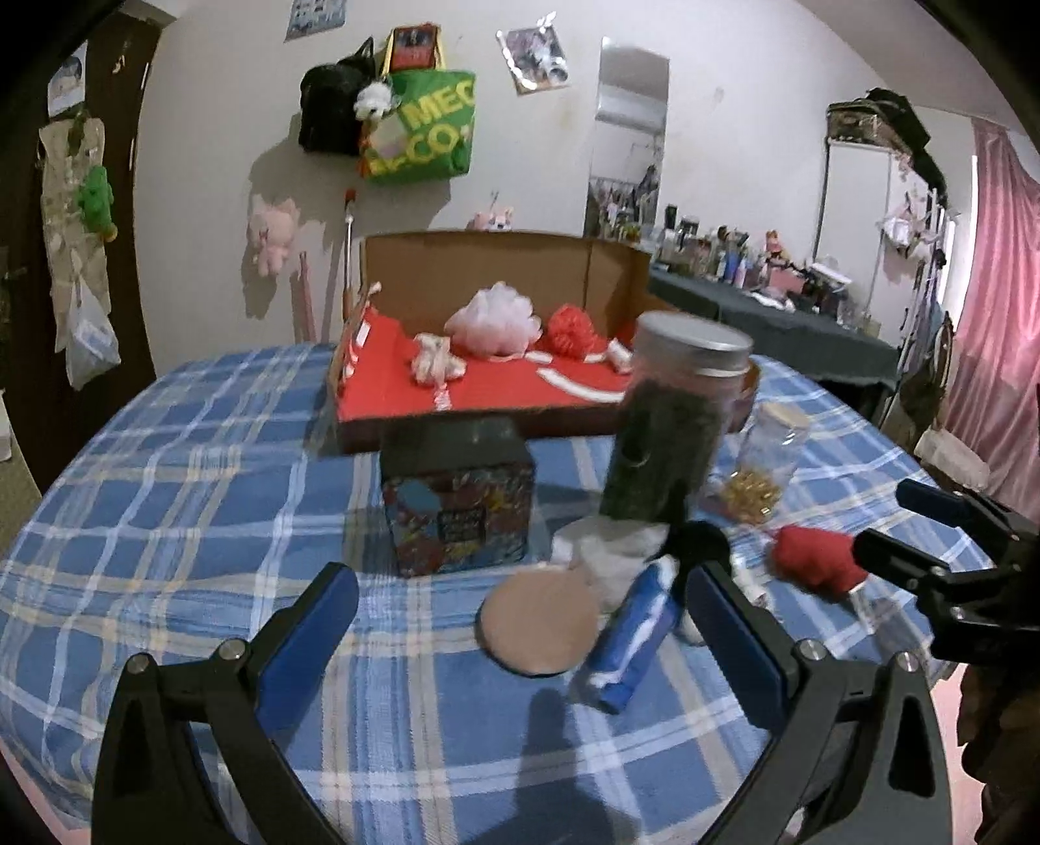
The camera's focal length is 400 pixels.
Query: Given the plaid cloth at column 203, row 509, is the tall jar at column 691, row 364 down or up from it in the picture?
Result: up
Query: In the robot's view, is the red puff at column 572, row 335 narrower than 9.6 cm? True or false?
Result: true
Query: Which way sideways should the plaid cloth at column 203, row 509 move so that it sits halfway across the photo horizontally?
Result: right
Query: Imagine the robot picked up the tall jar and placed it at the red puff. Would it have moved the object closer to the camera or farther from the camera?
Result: farther
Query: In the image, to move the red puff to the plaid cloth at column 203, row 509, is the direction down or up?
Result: down
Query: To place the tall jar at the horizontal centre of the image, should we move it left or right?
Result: left
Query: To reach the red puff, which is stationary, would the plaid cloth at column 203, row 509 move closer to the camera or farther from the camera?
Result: farther
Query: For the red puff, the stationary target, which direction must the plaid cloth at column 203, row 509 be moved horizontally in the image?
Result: right
